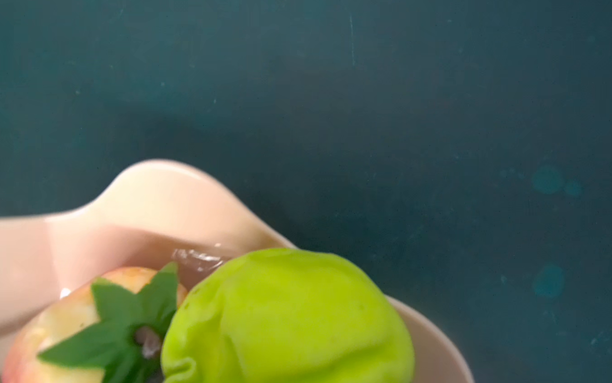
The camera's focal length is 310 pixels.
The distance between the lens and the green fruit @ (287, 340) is 0.063 m.
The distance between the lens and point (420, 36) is 0.166 m.
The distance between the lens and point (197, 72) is 0.167 m.
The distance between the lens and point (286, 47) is 0.167 m.
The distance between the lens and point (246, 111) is 0.164 m.
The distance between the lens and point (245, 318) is 0.065 m.
